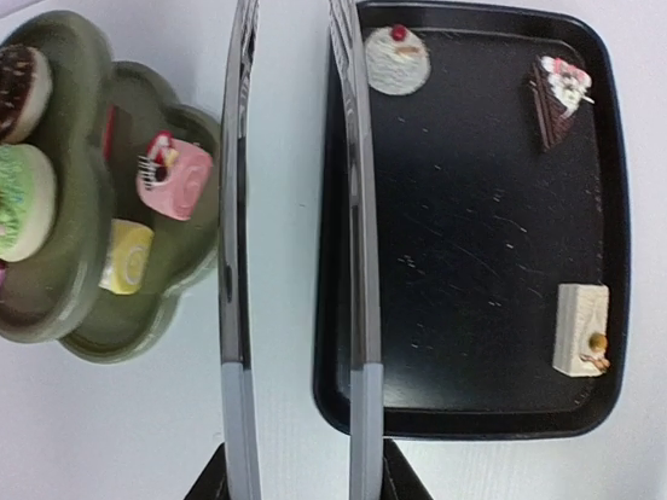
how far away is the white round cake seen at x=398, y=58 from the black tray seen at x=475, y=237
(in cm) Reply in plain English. That's roughly 14.6 centimeters.
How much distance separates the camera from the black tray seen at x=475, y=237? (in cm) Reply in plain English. Its depth is about 30.2 centimeters.
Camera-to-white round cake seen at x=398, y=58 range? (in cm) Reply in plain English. Close to 28.7 centimeters.
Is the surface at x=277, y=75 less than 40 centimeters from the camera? yes
